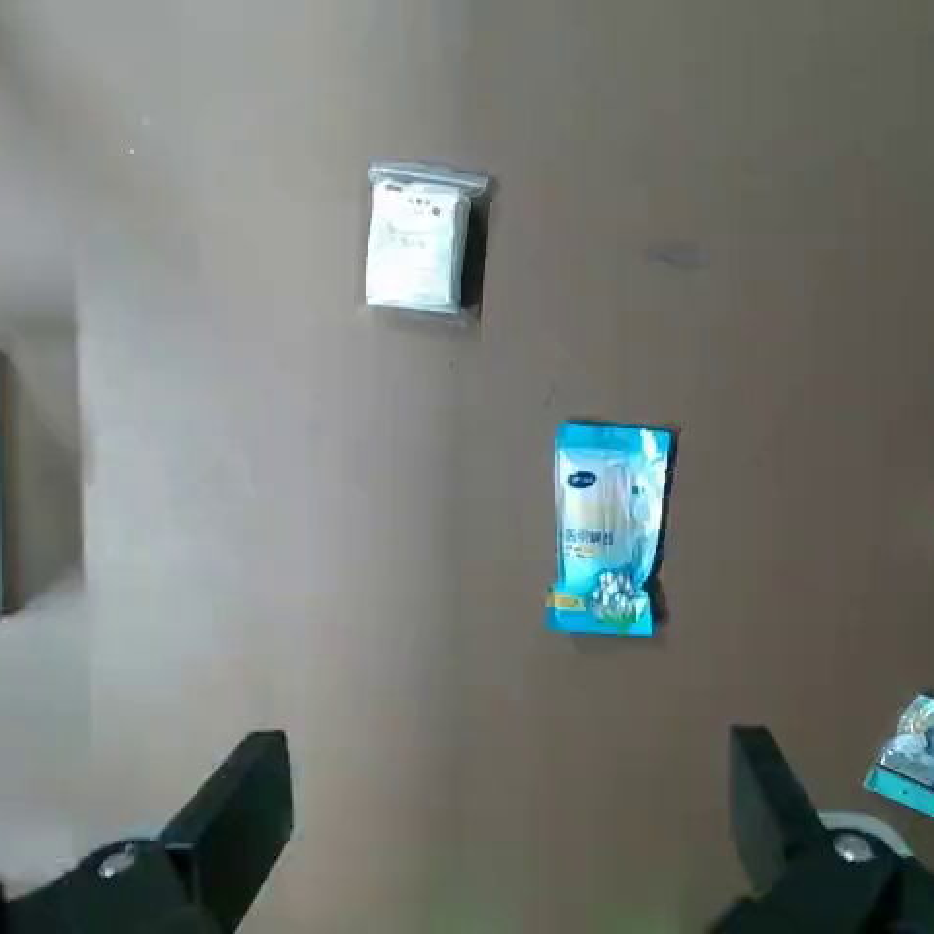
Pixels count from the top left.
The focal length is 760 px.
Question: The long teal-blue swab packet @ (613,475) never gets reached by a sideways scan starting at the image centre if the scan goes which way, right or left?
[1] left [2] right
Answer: [1] left

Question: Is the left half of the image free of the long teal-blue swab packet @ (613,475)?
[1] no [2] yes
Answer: [2] yes

